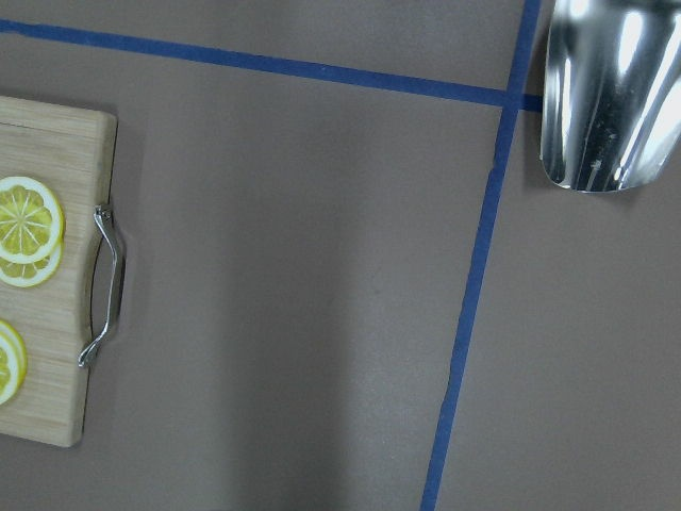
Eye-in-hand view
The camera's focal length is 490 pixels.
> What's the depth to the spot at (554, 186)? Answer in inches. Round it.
roughly 12 inches
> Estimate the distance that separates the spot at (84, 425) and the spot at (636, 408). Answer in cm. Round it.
roughly 38 centimetres
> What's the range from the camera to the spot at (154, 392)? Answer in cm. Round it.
roughly 35 centimetres
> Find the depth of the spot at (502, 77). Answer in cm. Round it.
roughly 31 centimetres
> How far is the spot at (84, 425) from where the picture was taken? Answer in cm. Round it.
roughly 36 centimetres
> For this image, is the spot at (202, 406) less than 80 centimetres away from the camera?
yes
